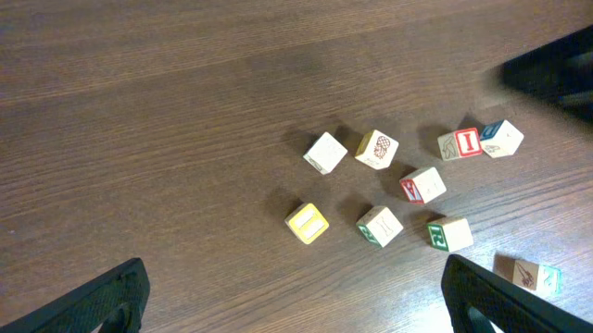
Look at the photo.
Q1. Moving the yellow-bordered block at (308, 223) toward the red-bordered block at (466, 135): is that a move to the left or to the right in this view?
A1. right

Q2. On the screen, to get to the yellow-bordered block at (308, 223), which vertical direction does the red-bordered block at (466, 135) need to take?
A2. down

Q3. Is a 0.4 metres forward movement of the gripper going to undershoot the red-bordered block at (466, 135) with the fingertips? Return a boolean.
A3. false

